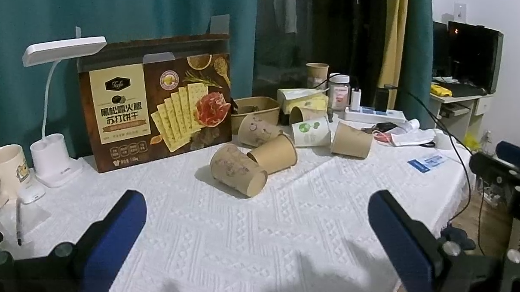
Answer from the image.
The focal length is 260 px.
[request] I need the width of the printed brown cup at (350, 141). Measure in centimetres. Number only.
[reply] 6.0
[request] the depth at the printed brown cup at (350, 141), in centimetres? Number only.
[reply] 53.5
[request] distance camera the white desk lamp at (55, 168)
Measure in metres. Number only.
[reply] 0.429
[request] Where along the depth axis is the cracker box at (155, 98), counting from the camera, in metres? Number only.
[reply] 0.508
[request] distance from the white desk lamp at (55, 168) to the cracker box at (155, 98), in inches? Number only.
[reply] 10.8
